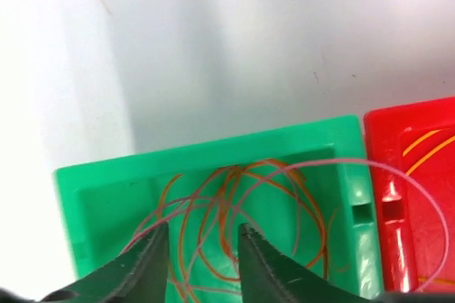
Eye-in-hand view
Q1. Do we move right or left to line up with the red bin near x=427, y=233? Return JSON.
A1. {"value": "right"}

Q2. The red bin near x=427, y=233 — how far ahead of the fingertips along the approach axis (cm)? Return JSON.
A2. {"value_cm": 2.0}

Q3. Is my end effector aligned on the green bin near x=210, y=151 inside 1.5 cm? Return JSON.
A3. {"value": false}

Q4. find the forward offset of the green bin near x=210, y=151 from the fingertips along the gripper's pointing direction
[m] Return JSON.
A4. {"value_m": 0.012}

